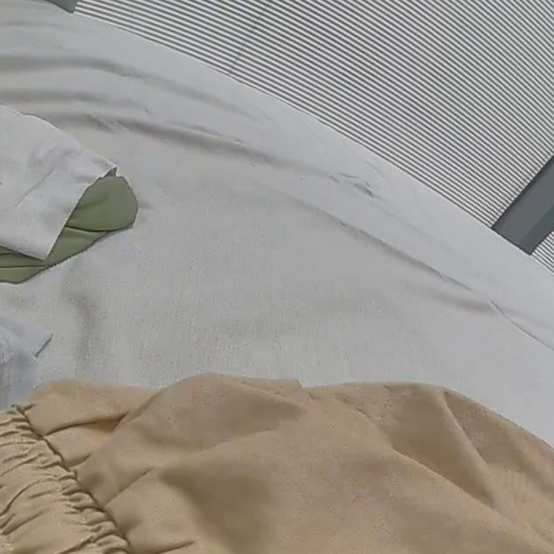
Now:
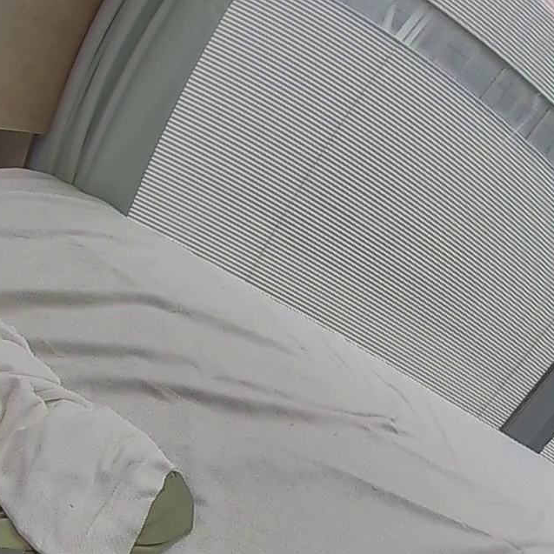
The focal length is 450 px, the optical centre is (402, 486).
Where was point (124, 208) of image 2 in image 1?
[70, 5]
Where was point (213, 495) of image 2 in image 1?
[161, 203]
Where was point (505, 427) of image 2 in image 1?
[494, 227]
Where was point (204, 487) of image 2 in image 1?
[151, 196]
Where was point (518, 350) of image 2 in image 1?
[508, 147]
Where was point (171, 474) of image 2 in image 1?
[113, 173]
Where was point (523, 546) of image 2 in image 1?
[505, 315]
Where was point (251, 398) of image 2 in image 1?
[208, 140]
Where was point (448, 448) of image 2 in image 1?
[428, 223]
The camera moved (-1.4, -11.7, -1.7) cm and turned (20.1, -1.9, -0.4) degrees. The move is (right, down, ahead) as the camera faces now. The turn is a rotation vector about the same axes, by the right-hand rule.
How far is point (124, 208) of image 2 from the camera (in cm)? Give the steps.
Match in image 1: (70, 5)
Lens distortion: too large to triangulate
Estimated depth: about 83.4 cm
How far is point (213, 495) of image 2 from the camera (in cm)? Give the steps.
Match in image 1: (161, 203)
Lens distortion: too large to triangulate
Estimated depth: about 37.2 cm
